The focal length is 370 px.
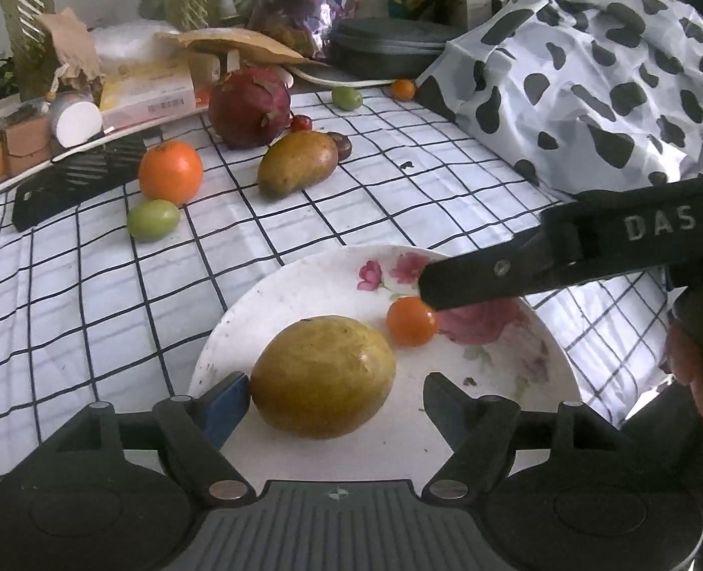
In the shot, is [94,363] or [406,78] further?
[406,78]

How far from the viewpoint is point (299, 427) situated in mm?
128

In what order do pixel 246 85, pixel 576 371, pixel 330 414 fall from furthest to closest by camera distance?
1. pixel 246 85
2. pixel 576 371
3. pixel 330 414

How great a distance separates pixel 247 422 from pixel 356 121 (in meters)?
0.32

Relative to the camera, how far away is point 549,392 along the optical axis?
0.18 metres

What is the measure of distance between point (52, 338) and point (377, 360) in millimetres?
207

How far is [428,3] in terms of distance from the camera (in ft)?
1.62

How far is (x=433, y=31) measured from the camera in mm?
410

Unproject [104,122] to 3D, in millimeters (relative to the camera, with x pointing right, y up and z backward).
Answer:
(-257, 174, -301)

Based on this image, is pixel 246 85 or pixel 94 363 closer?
pixel 94 363

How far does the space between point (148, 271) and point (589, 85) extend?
0.56 meters

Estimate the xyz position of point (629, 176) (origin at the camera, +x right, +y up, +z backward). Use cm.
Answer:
(28.3, 11.1, -28.9)

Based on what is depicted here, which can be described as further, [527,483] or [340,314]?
[340,314]

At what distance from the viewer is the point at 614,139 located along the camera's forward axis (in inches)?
11.83

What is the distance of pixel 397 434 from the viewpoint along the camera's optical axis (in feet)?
0.58

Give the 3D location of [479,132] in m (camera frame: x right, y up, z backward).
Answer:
(0.144, 0.171, -0.377)

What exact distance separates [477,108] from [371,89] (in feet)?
0.46

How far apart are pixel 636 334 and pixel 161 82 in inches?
20.90

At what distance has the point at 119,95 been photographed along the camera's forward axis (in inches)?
12.30

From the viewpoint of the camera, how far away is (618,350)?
233 mm

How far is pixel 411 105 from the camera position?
0.42 m

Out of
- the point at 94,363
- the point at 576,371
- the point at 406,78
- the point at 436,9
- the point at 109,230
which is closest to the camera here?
the point at 94,363

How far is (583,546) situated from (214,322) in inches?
8.11
